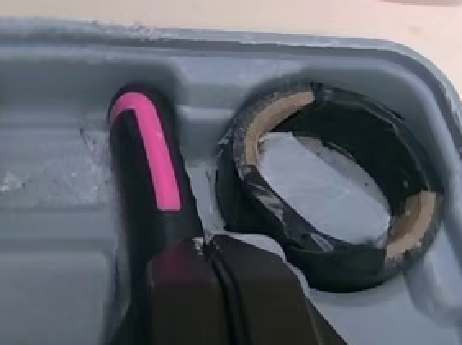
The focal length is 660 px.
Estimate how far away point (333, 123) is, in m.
0.141
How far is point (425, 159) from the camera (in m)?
0.135
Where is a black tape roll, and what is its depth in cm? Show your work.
Location: (344, 121)
Endpoints: (236, 119), (425, 249)
Size in pixels = sqrt((425 - 236)^2 + (249 - 119)^2) = 229 px
Actual size: about 4.5 cm
Distance from the camera = focal length * actual size / size in pixels = 660 * 4.5 / 229 = 13.0 cm
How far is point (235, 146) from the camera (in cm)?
13.0
